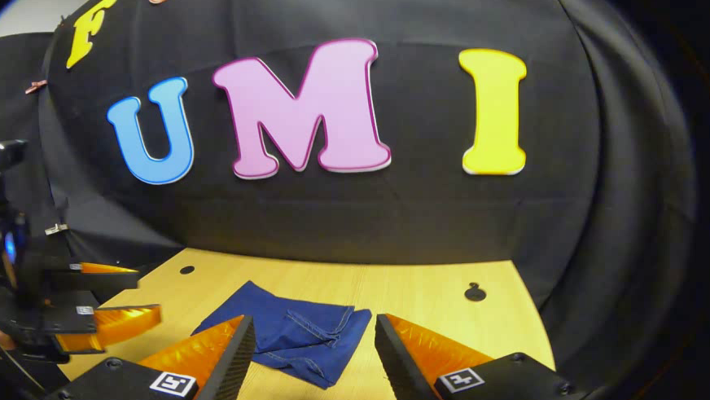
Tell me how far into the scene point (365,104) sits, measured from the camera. approximately 494 mm
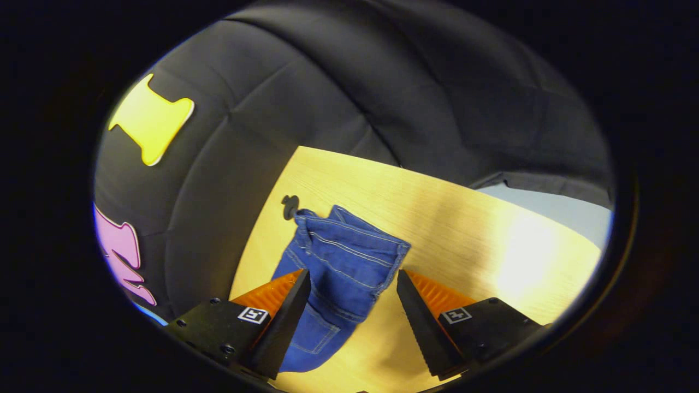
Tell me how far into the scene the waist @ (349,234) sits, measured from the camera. approximately 200 mm
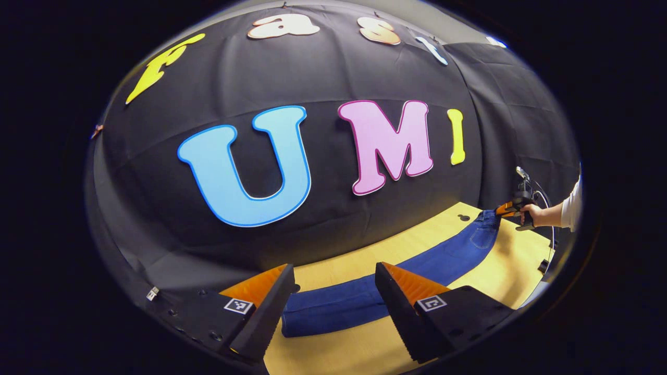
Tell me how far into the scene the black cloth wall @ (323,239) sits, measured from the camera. approximately 523 mm
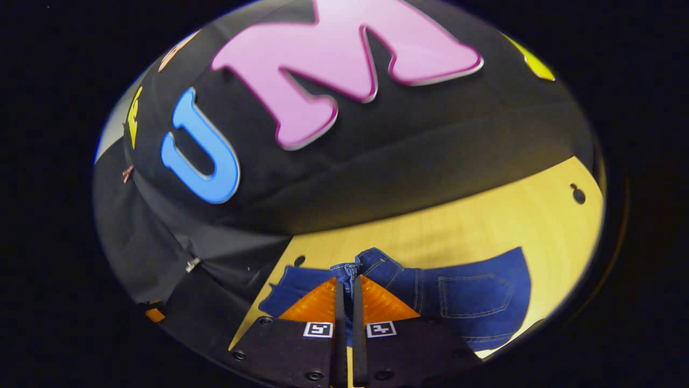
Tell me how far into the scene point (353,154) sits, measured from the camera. approximately 286 mm
